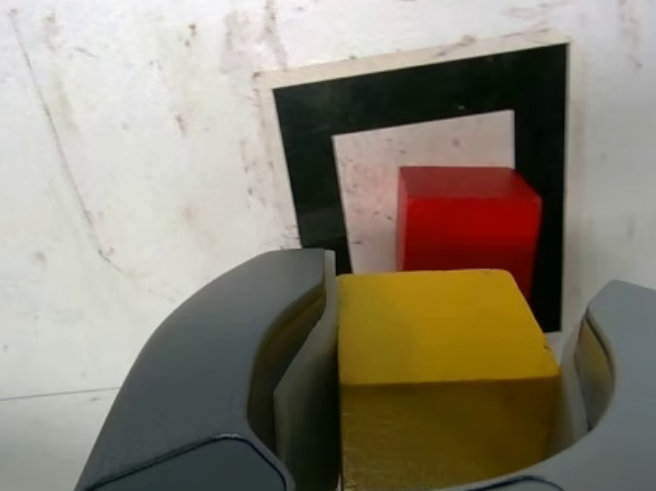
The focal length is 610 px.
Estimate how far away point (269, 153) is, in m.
0.216
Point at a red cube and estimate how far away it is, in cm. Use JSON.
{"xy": [465, 216], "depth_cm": 18.2}
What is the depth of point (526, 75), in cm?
19.9
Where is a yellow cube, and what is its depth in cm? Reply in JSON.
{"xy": [443, 424], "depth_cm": 10.6}
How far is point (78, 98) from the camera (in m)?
0.210
